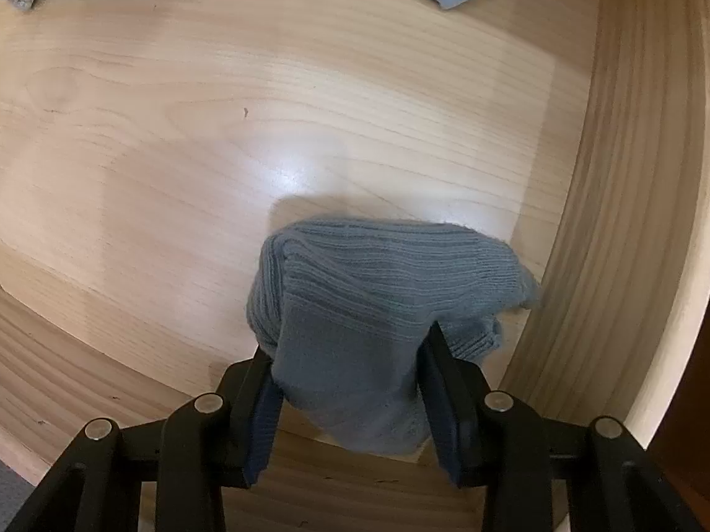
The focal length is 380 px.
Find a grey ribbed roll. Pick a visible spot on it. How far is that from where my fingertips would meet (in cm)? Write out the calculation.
Where the fingertips would meet: at (351, 346), depth: about 12.9 cm
Grey ribbed roll: at (370, 309), depth: about 10.4 cm
Forward = object depth - fingertip depth = 10.4 - 12.9 = -2.5 cm
Right of the fingertips: about 0.5 cm
Down from the fingertips: about -1.8 cm
Distance = sqrt(forward^2 + right^2 + down^2) = sqrt((-2.5)^2 + 0.5^2 + (-1.8)^2) = 3.1 cm
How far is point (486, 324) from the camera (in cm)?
12.3
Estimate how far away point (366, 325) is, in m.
0.103
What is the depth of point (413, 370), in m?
0.105
